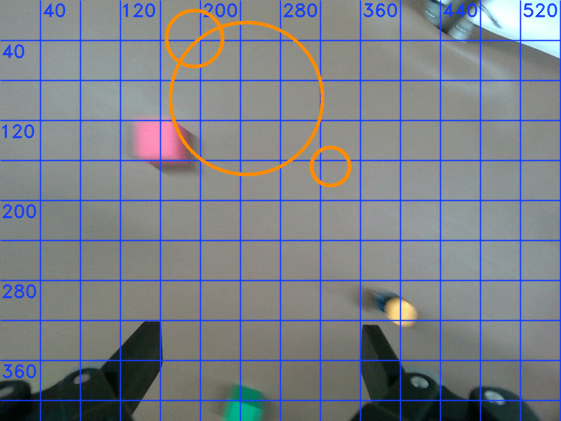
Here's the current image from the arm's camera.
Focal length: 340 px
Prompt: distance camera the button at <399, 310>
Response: I'd estimate 52.0 centimetres.

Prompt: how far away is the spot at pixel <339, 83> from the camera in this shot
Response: 57.4 centimetres.

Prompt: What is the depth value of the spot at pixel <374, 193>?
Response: Roughly 58.2 centimetres from the viewpoint.

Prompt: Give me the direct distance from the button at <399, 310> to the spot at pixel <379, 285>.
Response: Straight line: 7.3 centimetres.

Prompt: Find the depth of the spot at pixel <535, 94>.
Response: The depth is 58.7 centimetres.

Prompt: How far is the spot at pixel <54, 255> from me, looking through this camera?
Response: It's 56.5 centimetres away.

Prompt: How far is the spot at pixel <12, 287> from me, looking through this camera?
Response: 56.4 centimetres, roughly.

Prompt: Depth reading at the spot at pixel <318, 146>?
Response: Around 57.6 centimetres.

